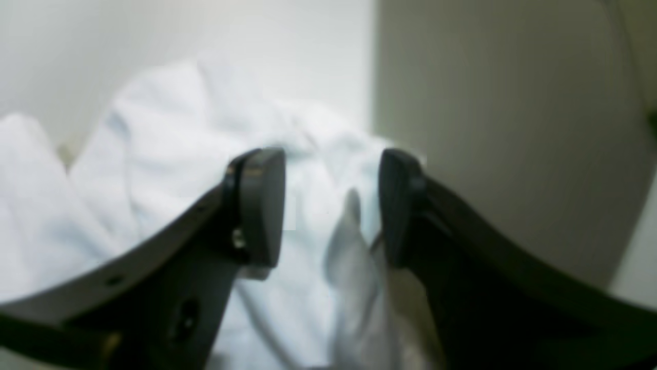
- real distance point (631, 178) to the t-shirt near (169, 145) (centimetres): 24
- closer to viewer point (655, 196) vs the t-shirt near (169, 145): t-shirt near (169, 145)
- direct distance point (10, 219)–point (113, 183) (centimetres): 4
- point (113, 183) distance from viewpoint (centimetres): 12
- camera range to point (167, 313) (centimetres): 6
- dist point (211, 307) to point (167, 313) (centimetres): 2
